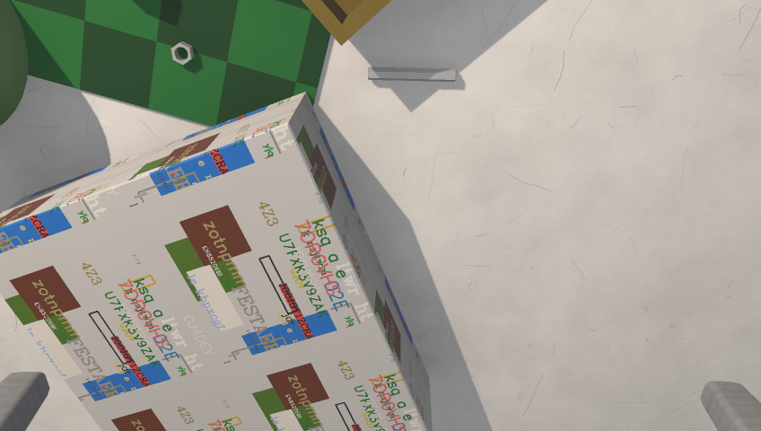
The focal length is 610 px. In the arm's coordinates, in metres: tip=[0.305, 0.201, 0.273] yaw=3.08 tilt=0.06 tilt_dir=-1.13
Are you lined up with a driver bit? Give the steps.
Driver bit: at (412, 74)
Spot straight below the gripper: (394, 68)
Gap right in the image ~ 0.010 m
Gap up in the image ~ -0.002 m
Image right, in the arm's axes = (cos(yaw), sin(yaw)) = (cos(3.08), sin(3.08)) = (-0.998, 0.062)
Image up, in the arm's axes = (-sin(yaw), cos(yaw)) = (-0.062, -0.998)
Move = gap right * image right + gap up * image up = 0.010 * (-0.998, 0.062) + (-0.002) * (-0.062, -0.998) = (-0.010, 0.003) m
Goal = tip + move = (0.305, 0.201) + (-0.010, 0.003) = (0.295, 0.204) m
Distance to move = sqrt((-0.010)**2 + 0.003**2) = 0.010 m
Lined up (within 0.02 m)? 0.010 < 0.02, so yes
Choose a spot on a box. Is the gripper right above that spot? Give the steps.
Box: at (216, 287)
Spot straight below the gripper: (394, 68)
Gap right in the image ~ -0.087 m
Gap up in the image ~ -0.101 m
Image right, in the arm's axes = (cos(yaw), sin(yaw)) = (cos(3.08), sin(3.08)) = (-0.998, 0.062)
Image up, in the arm's axes = (-sin(yaw), cos(yaw)) = (-0.062, -0.998)
Move = gap right * image right + gap up * image up = -0.087 * (-0.998, 0.062) + (-0.101) * (-0.062, -0.998) = (0.093, 0.095) m
Goal = tip + move = (0.305, 0.201) + (0.093, 0.095) = (0.398, 0.296) m
Distance to move = sqrt(0.093**2 + 0.095**2) = 0.133 m
Lined up (within 0.02 m)? 0.133 >= 0.02, so no
